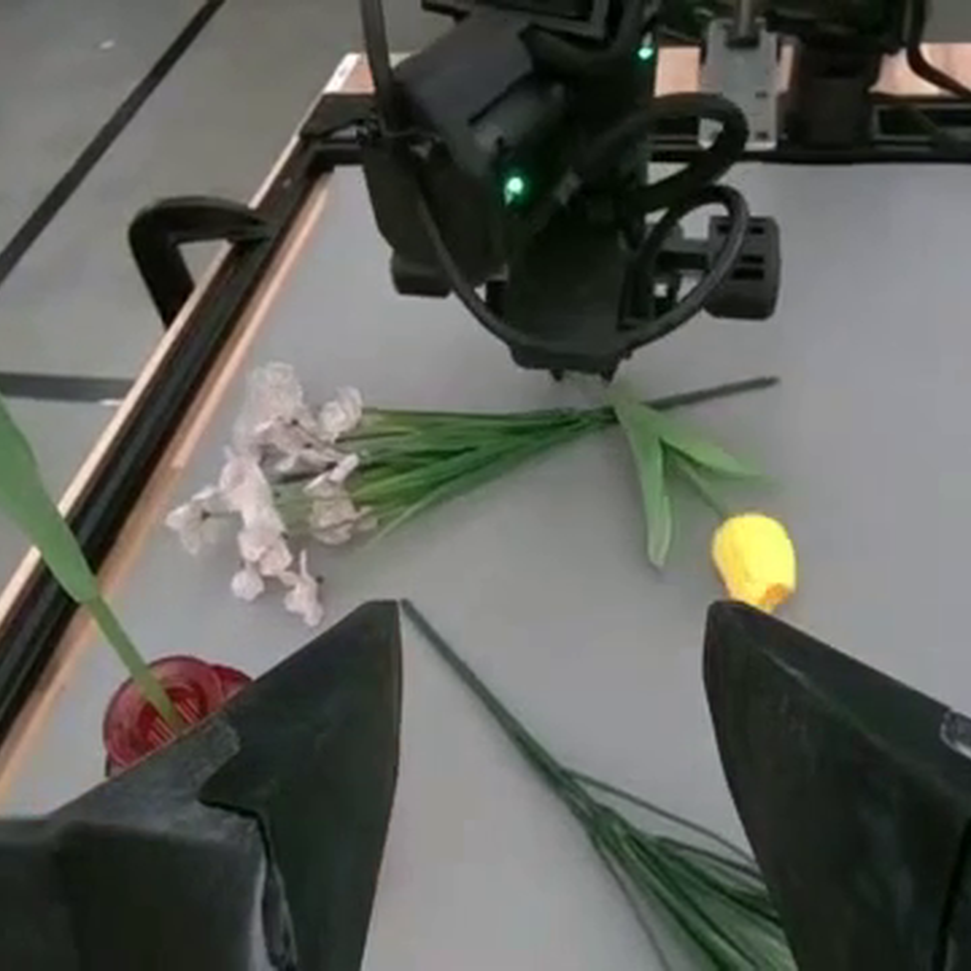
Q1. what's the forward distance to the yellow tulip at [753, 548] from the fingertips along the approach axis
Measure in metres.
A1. Approximately 0.247 m.

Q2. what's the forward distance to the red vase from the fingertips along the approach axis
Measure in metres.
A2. Approximately 0.115 m.

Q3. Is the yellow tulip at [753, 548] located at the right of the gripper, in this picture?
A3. Yes.

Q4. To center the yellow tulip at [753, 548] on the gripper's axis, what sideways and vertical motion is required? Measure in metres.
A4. Right 0.109 m, then down 0.094 m.

